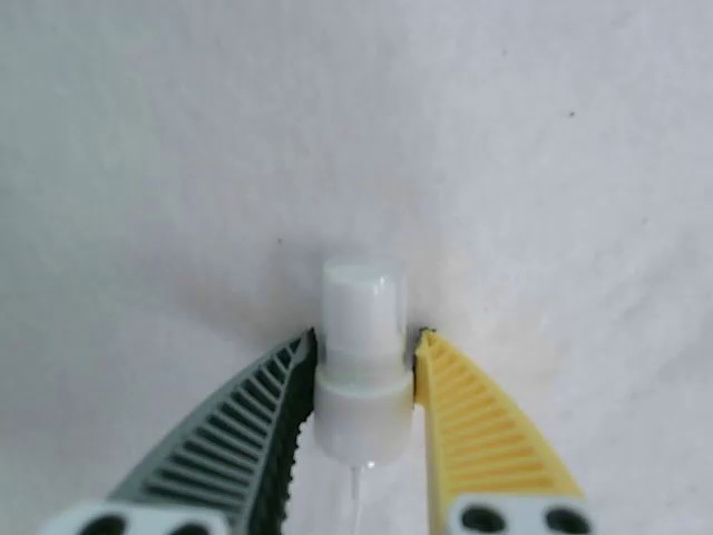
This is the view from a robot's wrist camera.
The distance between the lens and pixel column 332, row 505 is 162 millimeters.
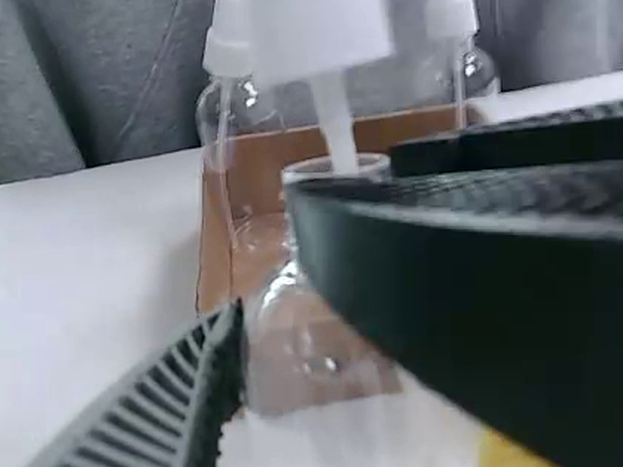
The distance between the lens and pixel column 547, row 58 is 560 millimeters.
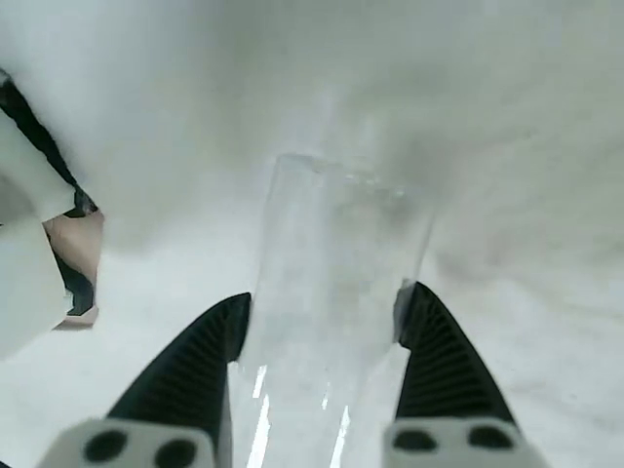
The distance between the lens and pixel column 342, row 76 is 119 millimeters.
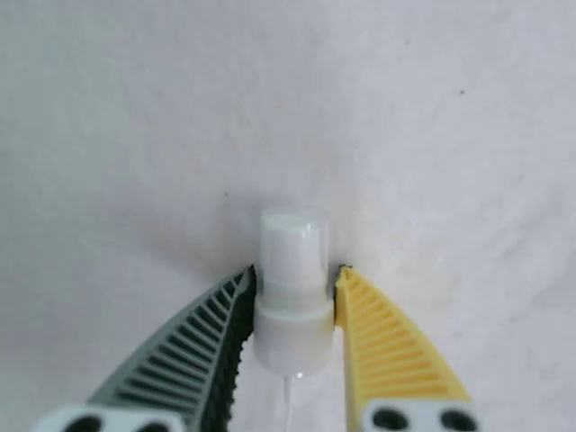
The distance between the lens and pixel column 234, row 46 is 122 millimeters.
